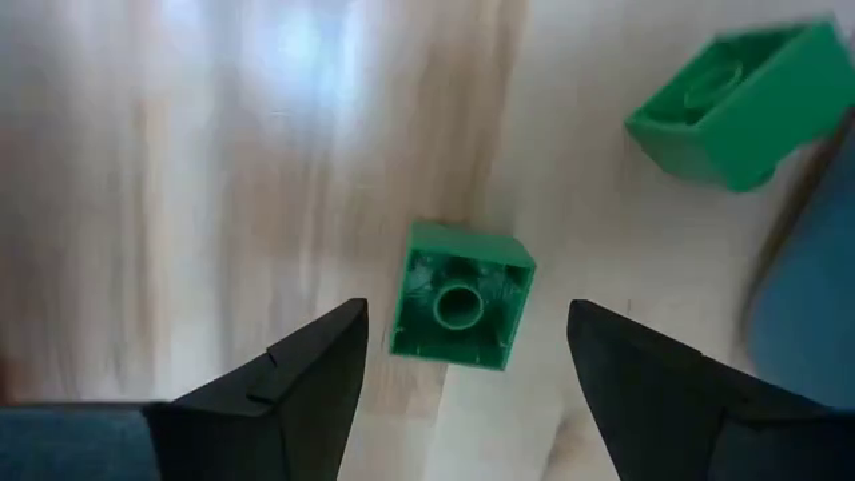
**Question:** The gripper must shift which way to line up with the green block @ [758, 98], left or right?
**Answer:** right

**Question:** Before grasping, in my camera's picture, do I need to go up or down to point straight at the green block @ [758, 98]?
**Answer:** up

